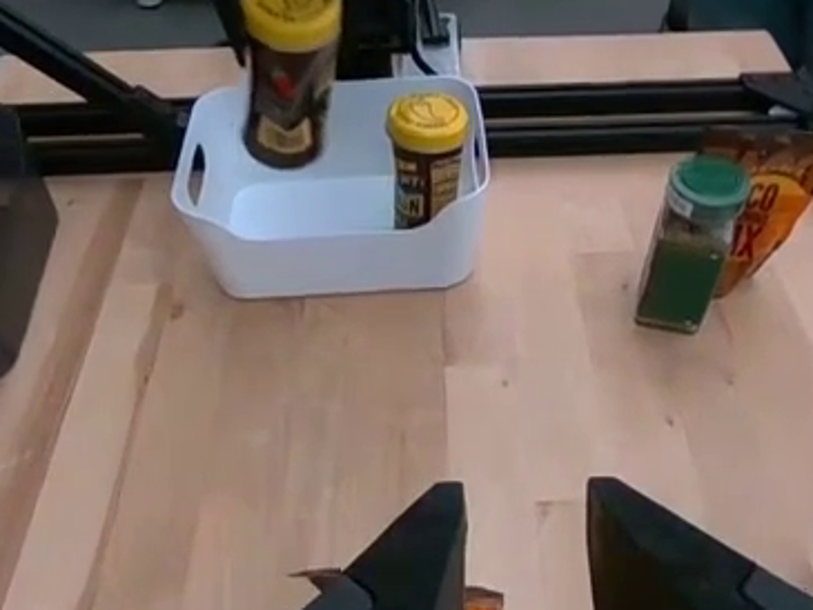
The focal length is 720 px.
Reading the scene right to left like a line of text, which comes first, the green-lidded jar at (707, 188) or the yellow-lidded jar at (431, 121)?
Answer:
the green-lidded jar
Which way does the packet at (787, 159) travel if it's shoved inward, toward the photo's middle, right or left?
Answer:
left
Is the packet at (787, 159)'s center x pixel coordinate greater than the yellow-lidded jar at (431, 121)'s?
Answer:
yes
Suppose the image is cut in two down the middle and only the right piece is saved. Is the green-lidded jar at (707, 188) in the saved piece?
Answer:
yes
